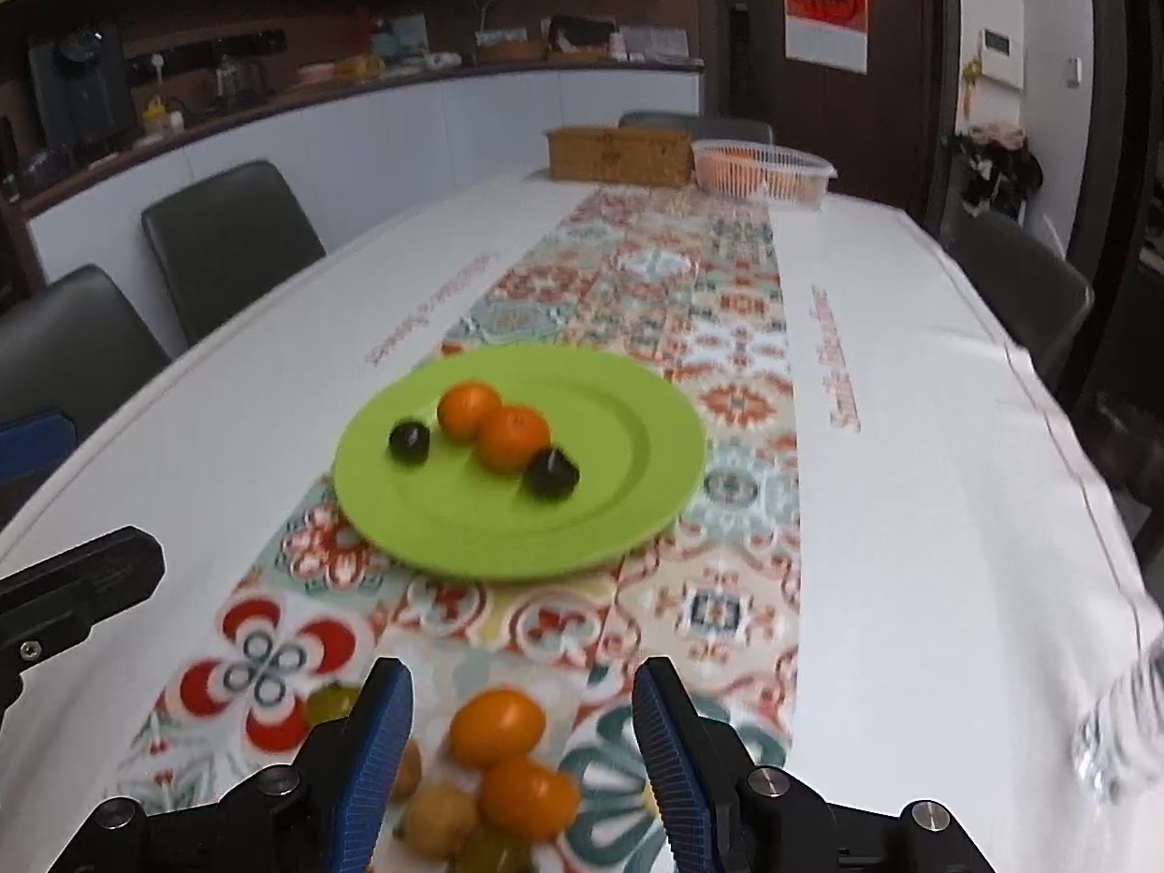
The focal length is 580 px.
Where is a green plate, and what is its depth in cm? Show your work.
Pixel: (454, 518)
Edges: (334, 462), (703, 462)
Apparent span = 703 − 334 = 369 px
Physical span ≈ 21.4 cm
Distance from the camera = focal length × physical span / apparent span = 580 × 21.4 / 369 = 33.6 cm
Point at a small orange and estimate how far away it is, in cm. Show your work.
Pixel: (511, 434)
Edges: (483, 462), (538, 412)
Apparent span = √((538 − 483)² + (462 − 412)²) = 74 px
Physical span ≈ 4.1 cm
Distance from the camera = focal length × physical span / apparent span = 580 × 4.1 / 74 = 32.1 cm
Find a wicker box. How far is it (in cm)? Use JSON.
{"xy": [599, 155], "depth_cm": 87.7}
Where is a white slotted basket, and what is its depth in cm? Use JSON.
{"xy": [729, 168], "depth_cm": 79.3}
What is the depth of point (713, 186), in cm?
84.1
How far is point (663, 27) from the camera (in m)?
1.43
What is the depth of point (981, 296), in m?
0.55
